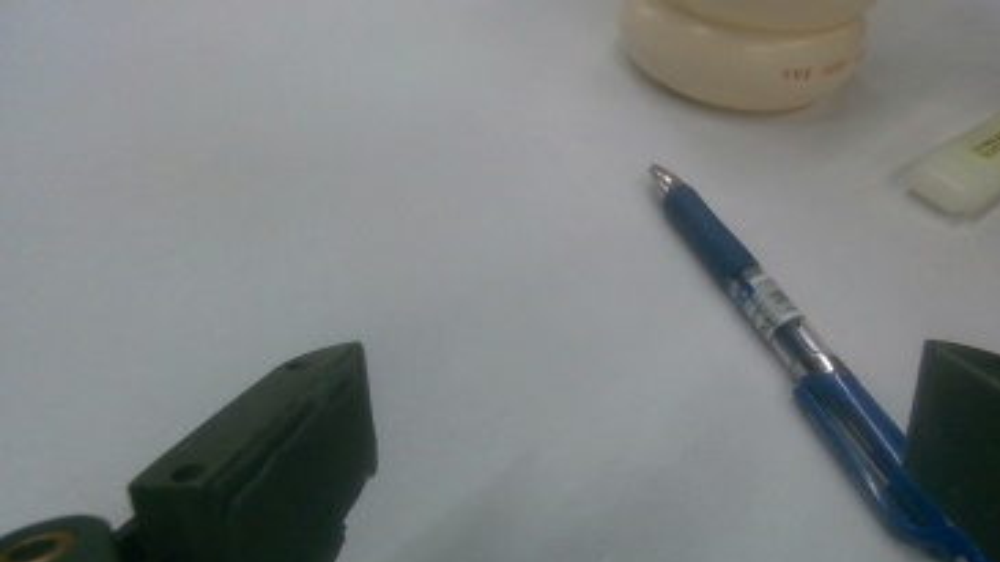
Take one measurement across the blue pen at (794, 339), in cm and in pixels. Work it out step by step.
Physical span ≈ 12.3 cm
Edge pixels: (684, 184), (948, 557)
Span in pixels = √((948 - 684)² + (557 - 184)²) = 457 px
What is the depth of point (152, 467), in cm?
6.0
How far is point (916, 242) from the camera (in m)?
0.197
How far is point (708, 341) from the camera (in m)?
0.163
